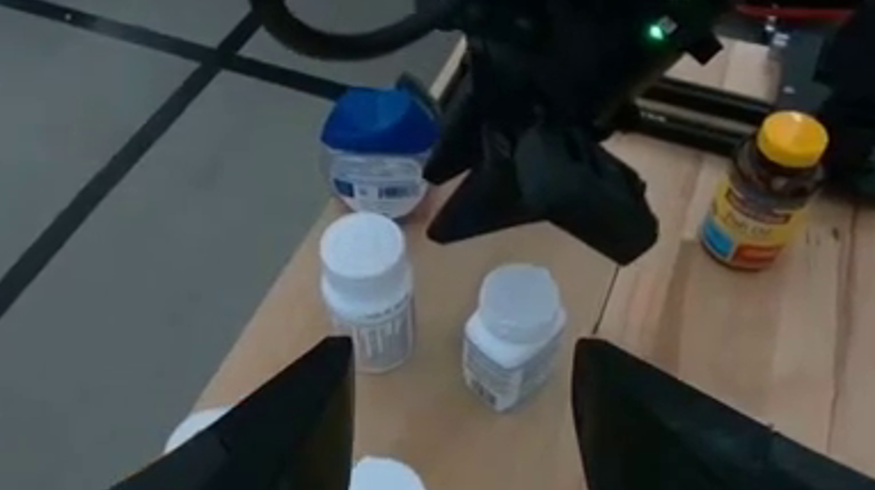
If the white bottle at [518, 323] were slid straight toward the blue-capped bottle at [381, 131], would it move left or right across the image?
left
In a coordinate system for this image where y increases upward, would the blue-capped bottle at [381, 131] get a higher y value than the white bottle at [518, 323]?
yes
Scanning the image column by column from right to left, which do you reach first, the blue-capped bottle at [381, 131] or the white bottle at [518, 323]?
the white bottle
